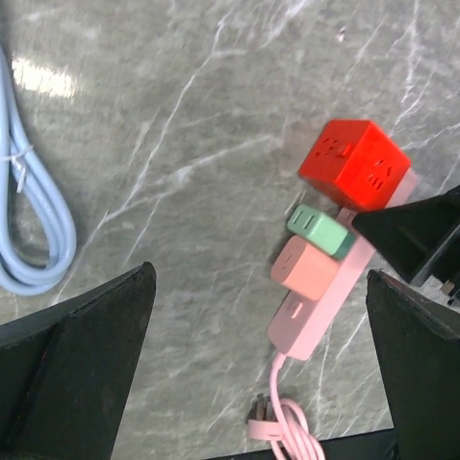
<question>how wide is the green block at (309, 223), more than 5.4 cm? Answer yes or no.</question>
<answer>No</answer>
<question>real length of the green block at (309, 223) (centimeters)? Round it.</question>
<answer>6 cm</answer>
